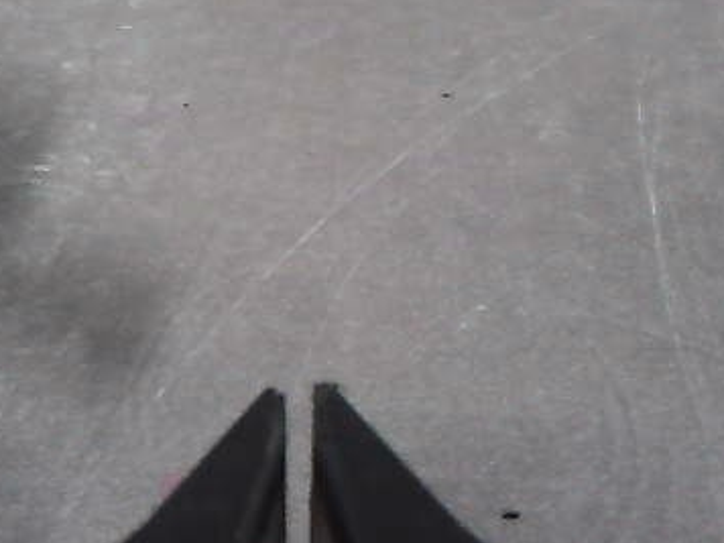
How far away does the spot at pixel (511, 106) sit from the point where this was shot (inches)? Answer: 18 in
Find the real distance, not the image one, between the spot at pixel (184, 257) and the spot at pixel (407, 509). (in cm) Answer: 26 cm
